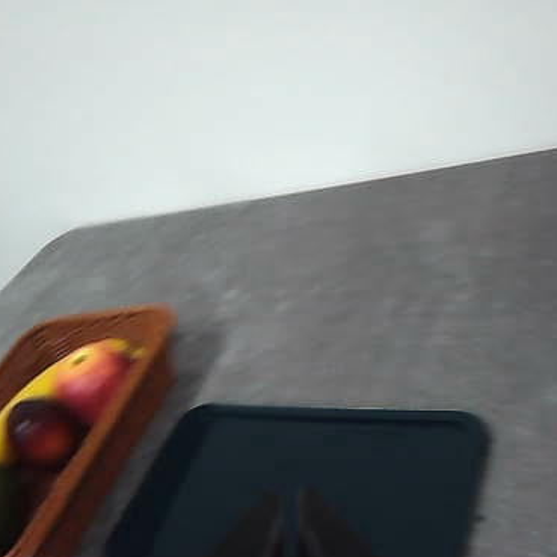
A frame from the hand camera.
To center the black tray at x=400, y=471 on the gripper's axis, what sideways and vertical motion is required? right: 79 mm, down: 179 mm
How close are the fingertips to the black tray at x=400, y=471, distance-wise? 361 mm
